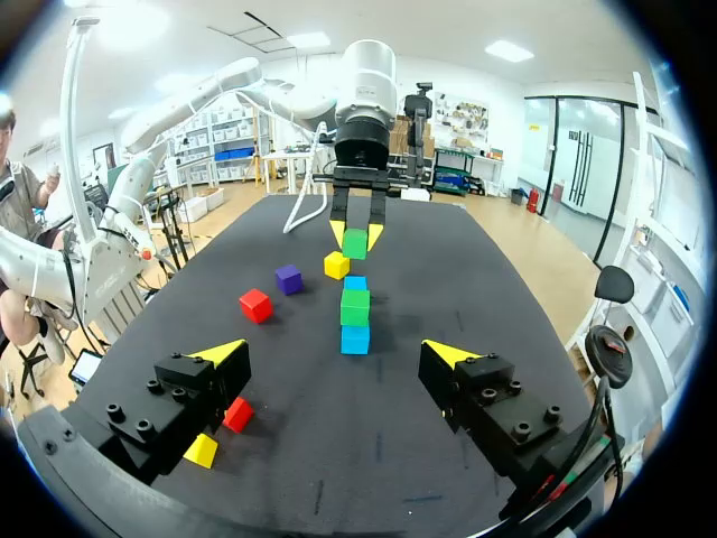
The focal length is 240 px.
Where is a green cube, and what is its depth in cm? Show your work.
Pixel: (354, 299)
Opposite edges: (355, 289), (355, 325)
Span in pixels = 325 − 289 = 36 px
Physical span ≈ 3.9 cm
Depth = focal length × physical span ÷ span in pixels = 240 × 3.9 ÷ 36 = 26.0 cm
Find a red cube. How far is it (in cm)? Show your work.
Pixel: (258, 308)
Opposite edges: (247, 292), (265, 318)
Span in pixels = √((265 − 247)² + (318 − 292)²) = 32 px
Physical span ≈ 4.1 cm
Depth = focal length × physical span ÷ span in pixels = 240 × 4.1 ÷ 32 = 30.7 cm
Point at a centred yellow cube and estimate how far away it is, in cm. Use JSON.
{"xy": [334, 262], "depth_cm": 37.1}
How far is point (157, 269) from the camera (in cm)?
170.4
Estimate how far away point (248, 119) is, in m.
3.646
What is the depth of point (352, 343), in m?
0.249
